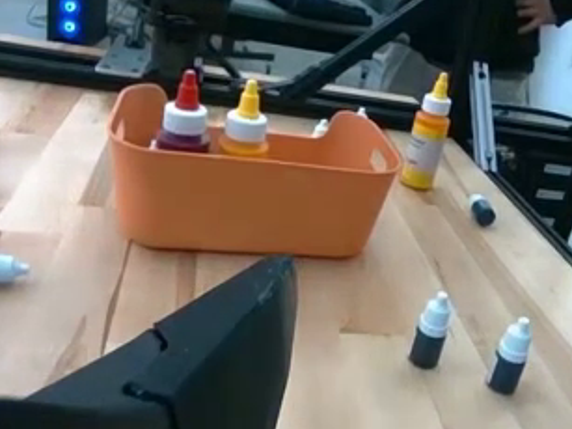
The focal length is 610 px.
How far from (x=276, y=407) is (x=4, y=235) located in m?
0.40

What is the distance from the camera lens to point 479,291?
465 millimetres

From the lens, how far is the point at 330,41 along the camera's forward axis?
3.033 feet

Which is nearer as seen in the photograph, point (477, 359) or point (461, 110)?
point (477, 359)

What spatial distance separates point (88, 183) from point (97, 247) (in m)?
0.09

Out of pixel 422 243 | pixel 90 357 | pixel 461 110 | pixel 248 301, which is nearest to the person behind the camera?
pixel 248 301

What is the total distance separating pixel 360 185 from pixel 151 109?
0.18 metres

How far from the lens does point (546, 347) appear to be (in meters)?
0.42

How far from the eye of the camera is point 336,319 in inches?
16.62

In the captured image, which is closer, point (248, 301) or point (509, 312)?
point (248, 301)

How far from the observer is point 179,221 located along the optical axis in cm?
44.4

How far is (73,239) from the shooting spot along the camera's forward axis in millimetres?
461

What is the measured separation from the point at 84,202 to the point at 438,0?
0.48m

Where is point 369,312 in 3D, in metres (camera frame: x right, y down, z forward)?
(0.061, 0.070, 0.432)

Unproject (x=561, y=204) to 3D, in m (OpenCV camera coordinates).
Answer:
(0.505, -0.017, 1.039)

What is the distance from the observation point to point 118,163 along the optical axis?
42.5cm

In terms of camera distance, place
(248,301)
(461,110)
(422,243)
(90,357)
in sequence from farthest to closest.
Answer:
(461,110) > (422,243) > (90,357) > (248,301)

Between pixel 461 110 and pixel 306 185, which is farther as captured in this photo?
pixel 461 110

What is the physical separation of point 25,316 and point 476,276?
1.039 ft

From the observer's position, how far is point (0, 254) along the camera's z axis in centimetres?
43.6

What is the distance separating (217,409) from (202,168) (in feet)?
1.16

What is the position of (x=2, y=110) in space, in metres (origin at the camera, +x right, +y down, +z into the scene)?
(-0.261, -0.099, 0.621)

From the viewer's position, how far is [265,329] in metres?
0.09
